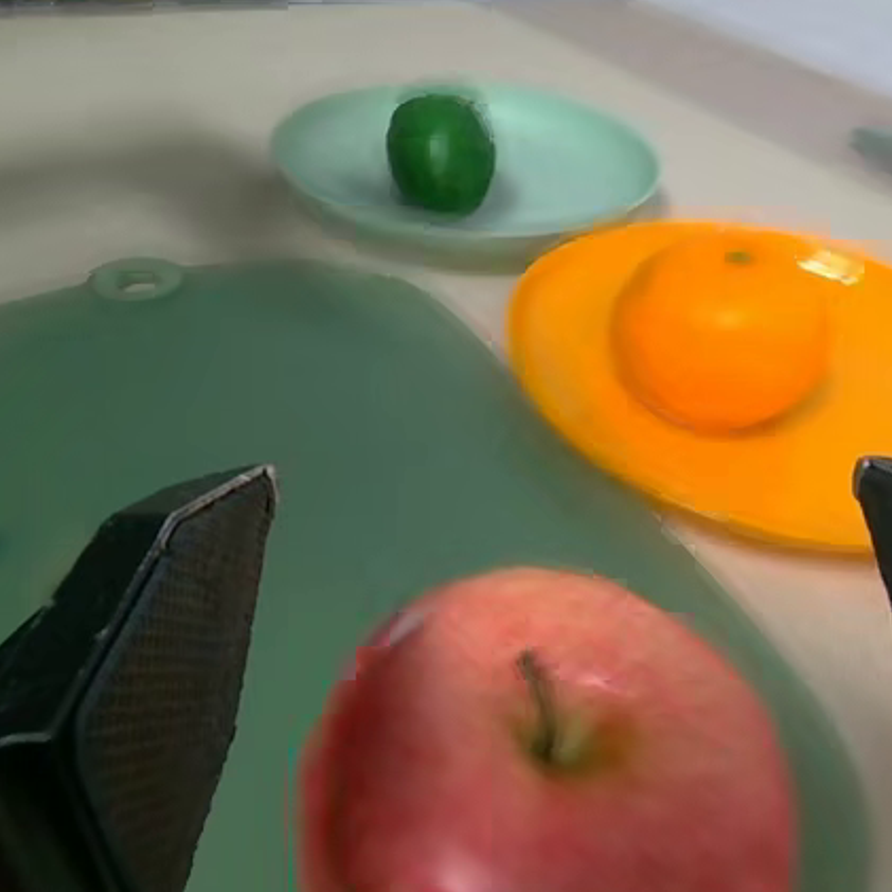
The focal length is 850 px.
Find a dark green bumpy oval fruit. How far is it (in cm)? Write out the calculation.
Location: (441, 151)
Edge pixels: (440, 94), (440, 212)
Span in the image = 212 - 94 = 118 px
Physical span ≈ 5.5 cm
Depth = focal length * physical span / span in the image = 850 * 5.5 / 118 = 39.6 cm
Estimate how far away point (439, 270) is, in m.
0.369
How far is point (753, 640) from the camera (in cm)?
22.2
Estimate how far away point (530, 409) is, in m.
0.290
